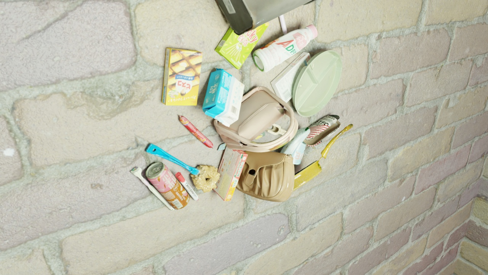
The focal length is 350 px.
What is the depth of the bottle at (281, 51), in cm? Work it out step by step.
Endpoints: (255, 64), (315, 27)
Actual size ≈ 20.2 cm
Size in pixels = sqrt((315 - 255)^2 + (64 - 27)^2) = 70 px
Distance from the camera = focal length * actual size / size in pixels = 350 * 20.2 / 70 = 101.0 cm
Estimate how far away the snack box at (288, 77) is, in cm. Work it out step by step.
Endpoints: (275, 93), (310, 57)
Actual size ≈ 15.7 cm
Size in pixels = sqrt((310 - 275)^2 + (93 - 57)^2) = 50 px
Distance from the camera = focal length * actual size / size in pixels = 350 * 15.7 / 50 = 109.9 cm
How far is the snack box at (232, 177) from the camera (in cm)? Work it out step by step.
Endpoints: (241, 150), (224, 200)
Actual size ≈ 15.8 cm
Size in pixels = sqrt((241 - 224)^2 + (200 - 150)^2) = 53 px
Distance from the camera = focal length * actual size / size in pixels = 350 * 15.8 / 53 = 104.3 cm
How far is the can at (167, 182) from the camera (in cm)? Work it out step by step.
Endpoints: (149, 165), (185, 206)
Actual size ≈ 14.8 cm
Size in pixels = sqrt((185 - 149)^2 + (206 - 165)^2) = 55 px
Distance from the camera = focal length * actual size / size in pixels = 350 * 14.8 / 55 = 94.2 cm
